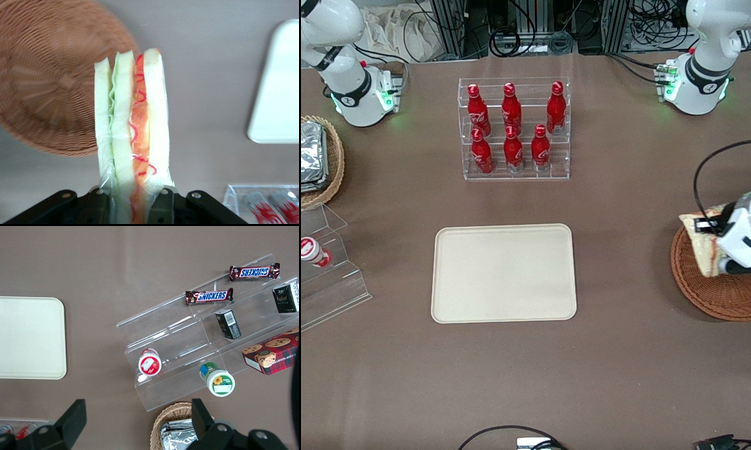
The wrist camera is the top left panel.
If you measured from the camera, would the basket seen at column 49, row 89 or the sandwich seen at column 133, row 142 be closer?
the sandwich
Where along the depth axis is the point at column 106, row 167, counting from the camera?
11.4 cm
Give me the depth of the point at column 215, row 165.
47.8 cm
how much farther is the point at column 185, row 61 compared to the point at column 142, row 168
26.3 cm
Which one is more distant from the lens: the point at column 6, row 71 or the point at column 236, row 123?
the point at column 236, row 123
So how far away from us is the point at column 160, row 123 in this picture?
11.3 cm
